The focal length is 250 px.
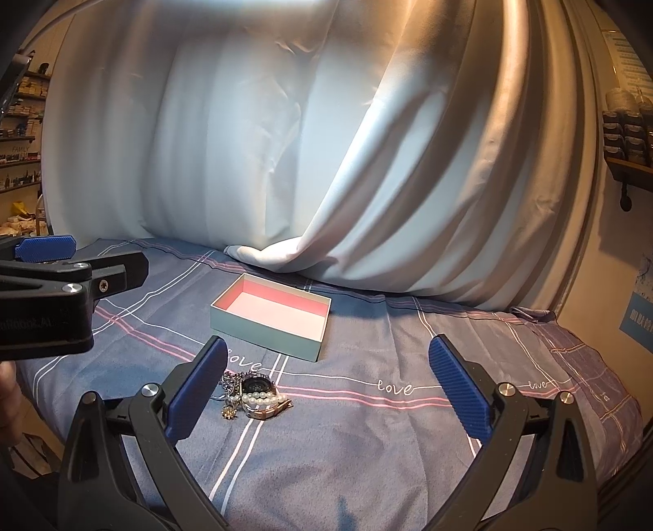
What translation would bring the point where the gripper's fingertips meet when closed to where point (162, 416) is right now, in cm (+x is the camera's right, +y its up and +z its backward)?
(-5.4, -1.2, 7.2)

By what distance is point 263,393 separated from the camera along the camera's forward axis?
28.8cm

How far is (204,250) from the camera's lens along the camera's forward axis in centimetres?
69.0

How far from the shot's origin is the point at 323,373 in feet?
1.210

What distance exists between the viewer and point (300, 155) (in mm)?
504

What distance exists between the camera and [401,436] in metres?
0.264

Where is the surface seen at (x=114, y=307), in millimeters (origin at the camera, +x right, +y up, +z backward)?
(-409, -85, -352)

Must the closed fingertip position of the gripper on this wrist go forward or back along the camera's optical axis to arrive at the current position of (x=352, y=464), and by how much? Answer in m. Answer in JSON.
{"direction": "forward", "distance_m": 0.085}

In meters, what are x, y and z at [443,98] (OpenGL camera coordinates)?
(0.214, 0.301, -0.348)

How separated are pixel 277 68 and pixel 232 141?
204 millimetres

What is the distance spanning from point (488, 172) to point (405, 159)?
20.6cm

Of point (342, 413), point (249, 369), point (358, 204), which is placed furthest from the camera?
point (358, 204)

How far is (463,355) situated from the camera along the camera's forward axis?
17.83 inches

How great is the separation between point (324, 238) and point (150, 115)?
576 mm

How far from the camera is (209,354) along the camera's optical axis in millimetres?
93

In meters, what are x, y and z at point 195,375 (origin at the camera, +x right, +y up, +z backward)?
(-0.049, -0.042, -0.078)

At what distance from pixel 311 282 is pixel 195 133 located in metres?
0.480

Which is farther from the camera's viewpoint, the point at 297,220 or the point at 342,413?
the point at 297,220

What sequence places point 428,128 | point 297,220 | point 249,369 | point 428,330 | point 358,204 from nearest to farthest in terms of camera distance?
1. point 249,369
2. point 428,128
3. point 358,204
4. point 428,330
5. point 297,220

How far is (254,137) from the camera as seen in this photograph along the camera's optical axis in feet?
1.692

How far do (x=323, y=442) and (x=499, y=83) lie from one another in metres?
0.763

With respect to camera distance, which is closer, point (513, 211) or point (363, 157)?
point (363, 157)

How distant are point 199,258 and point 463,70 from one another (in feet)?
2.669

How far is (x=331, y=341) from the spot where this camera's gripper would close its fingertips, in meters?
0.345

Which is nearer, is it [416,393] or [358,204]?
[416,393]

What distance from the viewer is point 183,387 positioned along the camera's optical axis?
0.070 metres

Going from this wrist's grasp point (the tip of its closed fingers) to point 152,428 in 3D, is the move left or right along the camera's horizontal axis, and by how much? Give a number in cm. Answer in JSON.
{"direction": "left", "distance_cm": 5.1}
